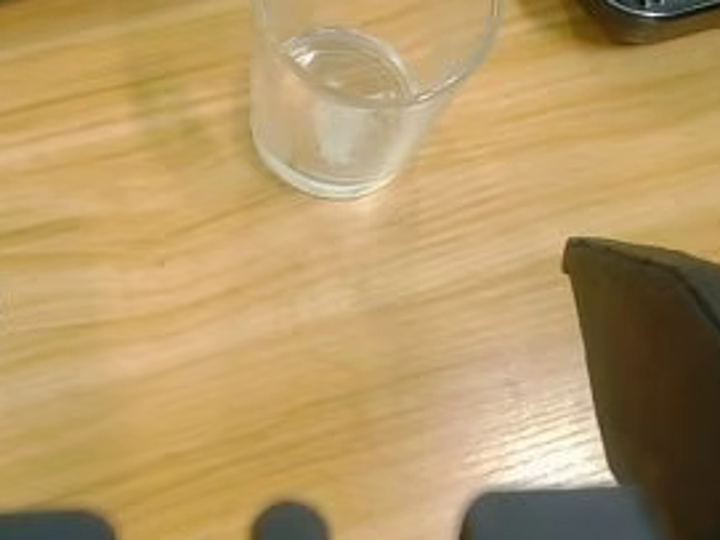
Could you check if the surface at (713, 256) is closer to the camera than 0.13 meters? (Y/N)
N
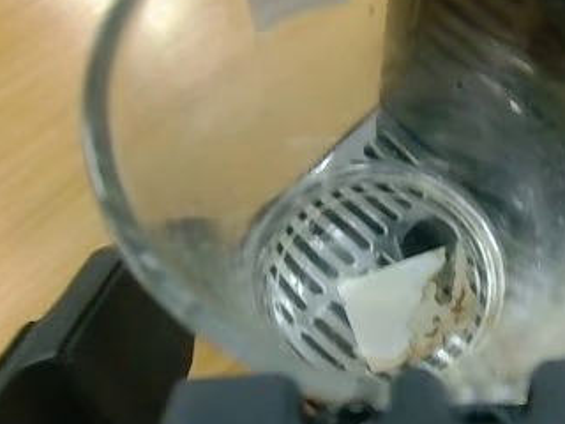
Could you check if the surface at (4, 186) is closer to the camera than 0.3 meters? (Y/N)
Y
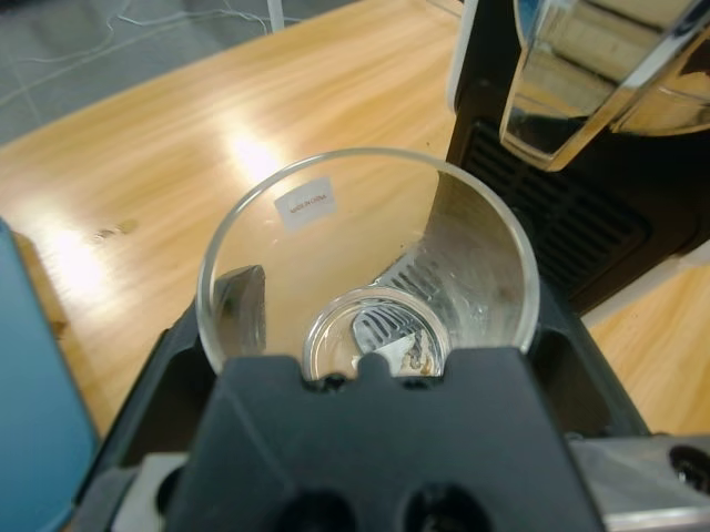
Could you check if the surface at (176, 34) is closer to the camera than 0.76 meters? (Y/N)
N
